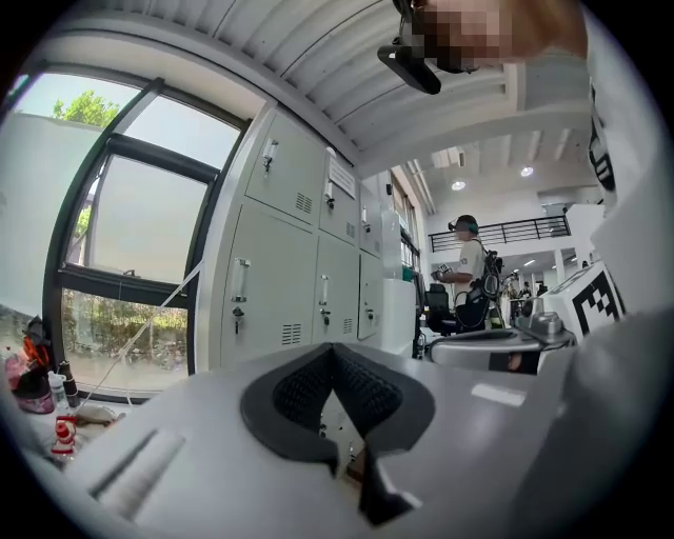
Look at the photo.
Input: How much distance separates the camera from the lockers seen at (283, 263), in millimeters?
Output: 467 millimeters
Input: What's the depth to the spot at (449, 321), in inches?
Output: 82.0 inches
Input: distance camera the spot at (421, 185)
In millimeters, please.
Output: 4614 millimeters
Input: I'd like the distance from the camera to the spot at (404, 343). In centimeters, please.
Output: 107.0 centimeters
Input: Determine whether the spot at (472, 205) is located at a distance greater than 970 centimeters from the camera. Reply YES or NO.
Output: NO
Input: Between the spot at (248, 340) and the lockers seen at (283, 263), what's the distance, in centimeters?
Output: 23.8 centimeters
